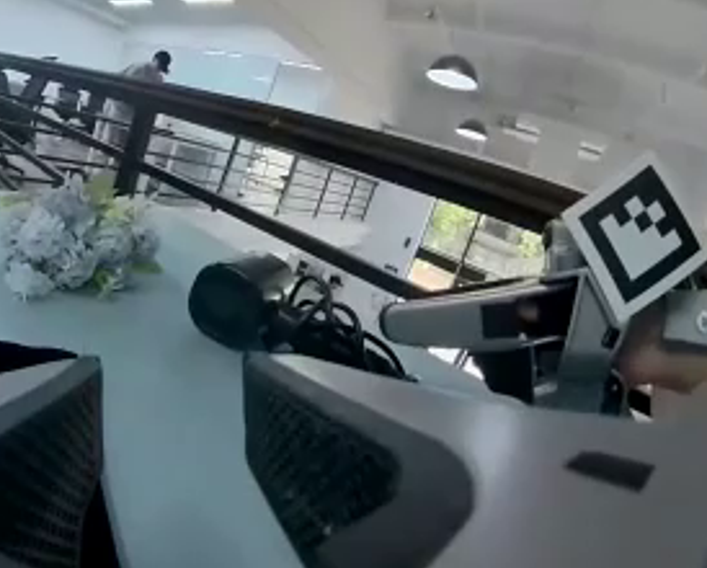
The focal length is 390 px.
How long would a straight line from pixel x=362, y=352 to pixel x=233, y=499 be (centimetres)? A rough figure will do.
17
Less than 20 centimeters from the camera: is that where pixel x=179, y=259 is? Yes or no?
no
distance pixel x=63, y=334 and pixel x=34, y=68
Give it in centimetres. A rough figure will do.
156
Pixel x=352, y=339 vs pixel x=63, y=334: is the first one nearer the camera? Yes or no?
no
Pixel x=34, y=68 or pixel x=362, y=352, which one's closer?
pixel x=362, y=352
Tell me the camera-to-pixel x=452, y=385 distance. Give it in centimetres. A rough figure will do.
50
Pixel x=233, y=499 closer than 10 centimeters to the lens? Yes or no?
no
